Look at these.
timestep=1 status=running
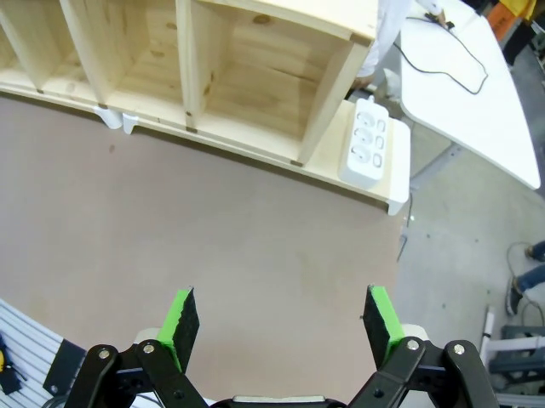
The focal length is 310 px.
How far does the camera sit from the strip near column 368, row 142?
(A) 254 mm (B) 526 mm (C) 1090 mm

(B)

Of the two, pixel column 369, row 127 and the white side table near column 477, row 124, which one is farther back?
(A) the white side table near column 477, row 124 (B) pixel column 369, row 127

(A)

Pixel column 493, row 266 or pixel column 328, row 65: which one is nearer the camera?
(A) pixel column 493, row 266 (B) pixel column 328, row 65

(B)

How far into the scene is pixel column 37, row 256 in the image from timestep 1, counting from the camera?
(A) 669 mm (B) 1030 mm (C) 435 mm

(C)

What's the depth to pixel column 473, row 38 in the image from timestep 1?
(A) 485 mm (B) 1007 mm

(B)

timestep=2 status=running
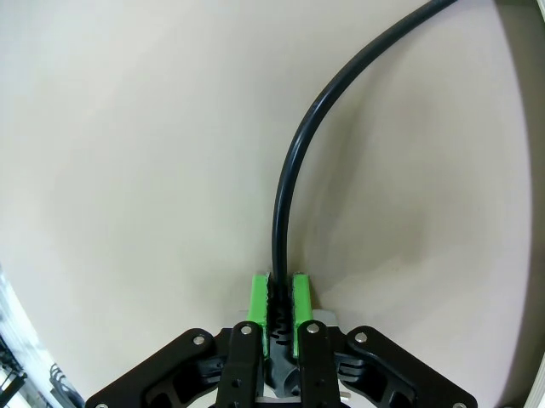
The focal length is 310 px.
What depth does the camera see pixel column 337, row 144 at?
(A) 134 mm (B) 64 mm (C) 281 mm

(A)

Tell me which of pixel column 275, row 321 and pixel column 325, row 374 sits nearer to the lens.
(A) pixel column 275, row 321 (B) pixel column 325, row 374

(B)

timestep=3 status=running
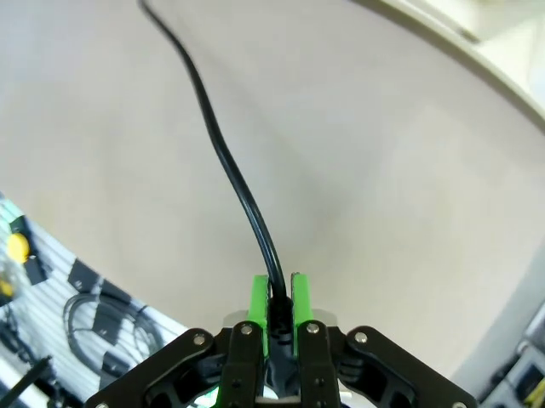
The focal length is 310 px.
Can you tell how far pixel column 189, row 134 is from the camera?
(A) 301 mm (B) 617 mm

(A)

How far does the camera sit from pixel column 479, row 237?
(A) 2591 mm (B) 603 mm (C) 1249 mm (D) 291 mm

(D)

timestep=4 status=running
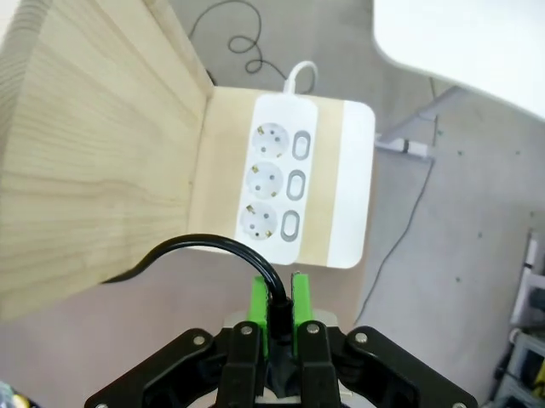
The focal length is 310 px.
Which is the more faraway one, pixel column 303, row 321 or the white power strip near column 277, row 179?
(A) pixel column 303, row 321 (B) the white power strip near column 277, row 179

(B)

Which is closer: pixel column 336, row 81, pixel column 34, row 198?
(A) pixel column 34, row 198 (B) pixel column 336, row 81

(A)

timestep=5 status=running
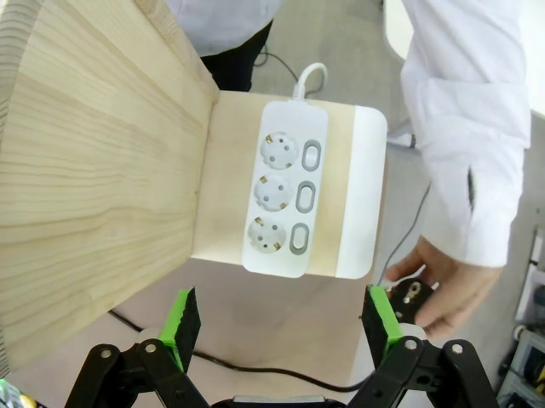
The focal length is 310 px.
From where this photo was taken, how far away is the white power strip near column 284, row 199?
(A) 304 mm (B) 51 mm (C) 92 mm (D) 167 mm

(A)

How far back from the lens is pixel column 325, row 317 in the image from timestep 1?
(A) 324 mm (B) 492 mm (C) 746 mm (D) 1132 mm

(B)

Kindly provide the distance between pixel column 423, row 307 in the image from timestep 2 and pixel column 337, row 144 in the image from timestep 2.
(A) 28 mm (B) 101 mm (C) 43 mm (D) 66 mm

(B)

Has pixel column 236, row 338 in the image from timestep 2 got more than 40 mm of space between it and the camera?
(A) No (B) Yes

(B)

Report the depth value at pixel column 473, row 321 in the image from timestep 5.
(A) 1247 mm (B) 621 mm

(A)

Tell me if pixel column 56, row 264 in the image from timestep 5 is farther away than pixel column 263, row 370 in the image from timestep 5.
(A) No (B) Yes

(A)

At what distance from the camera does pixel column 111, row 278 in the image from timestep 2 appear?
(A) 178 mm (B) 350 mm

(A)

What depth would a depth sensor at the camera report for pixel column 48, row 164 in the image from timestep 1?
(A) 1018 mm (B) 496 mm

(B)

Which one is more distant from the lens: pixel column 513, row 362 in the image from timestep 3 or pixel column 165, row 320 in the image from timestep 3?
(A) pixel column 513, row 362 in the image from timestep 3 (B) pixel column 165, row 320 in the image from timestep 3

(B)

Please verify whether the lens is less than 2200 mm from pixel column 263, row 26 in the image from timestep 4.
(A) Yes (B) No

(A)

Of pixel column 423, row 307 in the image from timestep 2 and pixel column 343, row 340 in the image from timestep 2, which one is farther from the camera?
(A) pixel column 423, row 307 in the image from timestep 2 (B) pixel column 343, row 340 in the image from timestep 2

(A)

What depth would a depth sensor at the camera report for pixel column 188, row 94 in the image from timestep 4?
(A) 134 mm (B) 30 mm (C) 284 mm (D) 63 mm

(C)

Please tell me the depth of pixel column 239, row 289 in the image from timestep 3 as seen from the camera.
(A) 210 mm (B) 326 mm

(B)

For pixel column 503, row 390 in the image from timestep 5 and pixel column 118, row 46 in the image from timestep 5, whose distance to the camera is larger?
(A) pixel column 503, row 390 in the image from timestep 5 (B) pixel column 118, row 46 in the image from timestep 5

(A)

